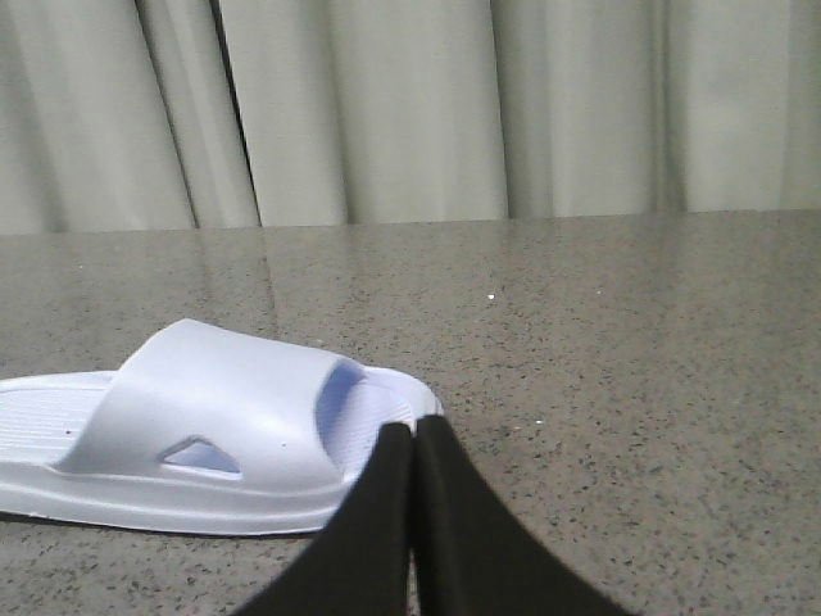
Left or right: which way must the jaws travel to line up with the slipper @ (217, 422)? Left
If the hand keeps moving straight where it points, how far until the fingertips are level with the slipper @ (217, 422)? Around 10.8 cm
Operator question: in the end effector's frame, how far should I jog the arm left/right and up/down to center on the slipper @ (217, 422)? 7.4 cm left, then 5.8 cm down
